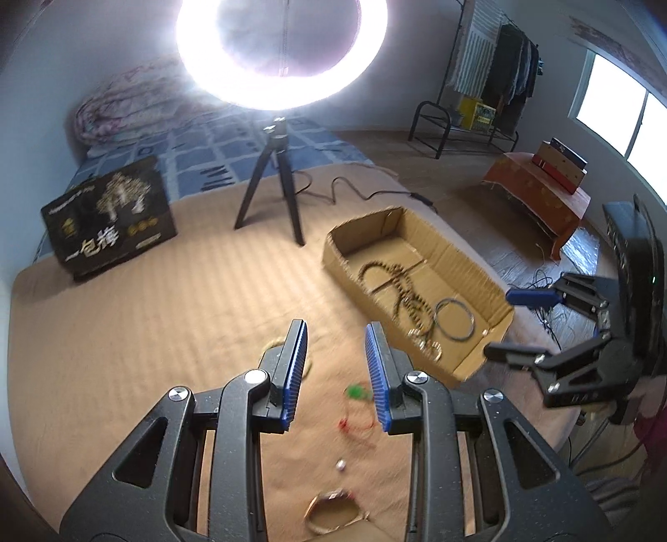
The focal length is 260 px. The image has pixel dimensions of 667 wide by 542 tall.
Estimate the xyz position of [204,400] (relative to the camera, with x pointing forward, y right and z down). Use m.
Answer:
(0.068, -0.043, 0.045)

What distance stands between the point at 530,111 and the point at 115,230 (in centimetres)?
340.9

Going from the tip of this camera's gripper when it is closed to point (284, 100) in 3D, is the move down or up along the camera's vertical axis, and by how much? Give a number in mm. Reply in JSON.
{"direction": "up", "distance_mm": 250}

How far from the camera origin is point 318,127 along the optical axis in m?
0.88

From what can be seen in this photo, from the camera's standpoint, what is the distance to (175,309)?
0.30 metres

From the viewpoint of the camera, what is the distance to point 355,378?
0.28 metres

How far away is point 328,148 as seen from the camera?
72.9 cm

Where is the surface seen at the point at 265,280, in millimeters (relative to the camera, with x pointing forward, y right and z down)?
(358, -98, 25)

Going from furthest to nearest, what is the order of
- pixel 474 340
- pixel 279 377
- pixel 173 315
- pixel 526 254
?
pixel 526 254
pixel 474 340
pixel 173 315
pixel 279 377

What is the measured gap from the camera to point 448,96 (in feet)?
5.35

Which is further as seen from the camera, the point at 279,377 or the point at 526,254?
the point at 526,254

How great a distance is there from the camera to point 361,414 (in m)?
0.25

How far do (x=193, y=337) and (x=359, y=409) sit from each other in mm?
218

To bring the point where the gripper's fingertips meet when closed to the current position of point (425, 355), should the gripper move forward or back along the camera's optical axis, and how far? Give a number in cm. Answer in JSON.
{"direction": "forward", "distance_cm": 11.4}

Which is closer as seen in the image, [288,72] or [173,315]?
[288,72]

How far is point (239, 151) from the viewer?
26.08 inches

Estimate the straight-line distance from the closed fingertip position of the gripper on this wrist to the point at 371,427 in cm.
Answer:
18.7

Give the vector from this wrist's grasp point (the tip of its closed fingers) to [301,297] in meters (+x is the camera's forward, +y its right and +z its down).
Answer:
(0.217, -0.045, 0.012)

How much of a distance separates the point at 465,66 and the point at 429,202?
1601 mm

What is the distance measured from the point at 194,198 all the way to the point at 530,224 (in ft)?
5.81

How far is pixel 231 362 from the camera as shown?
26.9cm

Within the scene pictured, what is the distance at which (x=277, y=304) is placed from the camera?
334mm

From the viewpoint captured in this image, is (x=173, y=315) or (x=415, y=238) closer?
(x=173, y=315)

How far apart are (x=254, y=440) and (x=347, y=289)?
0.959 feet

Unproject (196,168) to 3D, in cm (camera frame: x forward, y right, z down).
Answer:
(57.7, -36.7, -25.2)

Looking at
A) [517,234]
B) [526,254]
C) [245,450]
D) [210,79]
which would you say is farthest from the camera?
[517,234]

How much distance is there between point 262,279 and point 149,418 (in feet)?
1.02
